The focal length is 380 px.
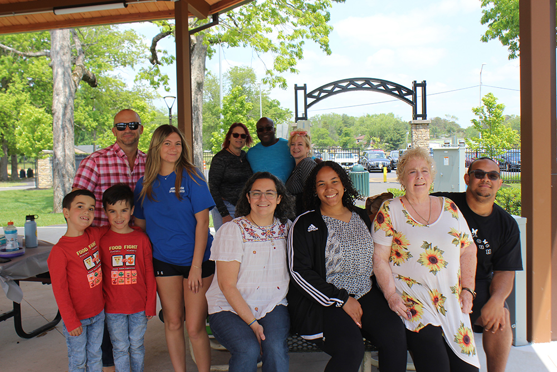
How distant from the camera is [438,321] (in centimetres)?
222

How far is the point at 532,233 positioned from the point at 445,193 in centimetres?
92

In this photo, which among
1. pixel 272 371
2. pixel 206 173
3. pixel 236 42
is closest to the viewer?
pixel 272 371

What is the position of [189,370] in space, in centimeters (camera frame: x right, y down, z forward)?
(-67, 139, 288)

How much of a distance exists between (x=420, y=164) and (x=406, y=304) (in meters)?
0.88

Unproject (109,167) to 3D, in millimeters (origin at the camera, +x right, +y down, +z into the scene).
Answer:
(-1207, -131, 2727)

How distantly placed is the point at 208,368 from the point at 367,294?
1.17m

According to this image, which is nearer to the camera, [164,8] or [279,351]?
[279,351]

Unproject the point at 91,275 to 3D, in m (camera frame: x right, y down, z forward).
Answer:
(-1.18, 0.56, 2.39)

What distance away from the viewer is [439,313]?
7.32 ft

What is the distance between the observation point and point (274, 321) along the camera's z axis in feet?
7.46

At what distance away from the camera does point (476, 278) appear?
8.41 feet

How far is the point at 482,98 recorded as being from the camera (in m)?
14.7

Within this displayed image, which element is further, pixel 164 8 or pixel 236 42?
pixel 236 42

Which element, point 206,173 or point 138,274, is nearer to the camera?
point 138,274

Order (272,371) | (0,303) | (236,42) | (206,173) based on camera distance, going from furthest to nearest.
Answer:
(206,173)
(236,42)
(0,303)
(272,371)

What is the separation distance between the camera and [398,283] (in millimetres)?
2371

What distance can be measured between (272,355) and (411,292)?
0.91m

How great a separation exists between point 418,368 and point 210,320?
1242 mm

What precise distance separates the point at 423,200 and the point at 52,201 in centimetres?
1781

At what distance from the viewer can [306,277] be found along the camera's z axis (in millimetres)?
2328

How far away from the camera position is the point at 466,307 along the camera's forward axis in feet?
7.46

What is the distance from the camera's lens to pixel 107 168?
272cm
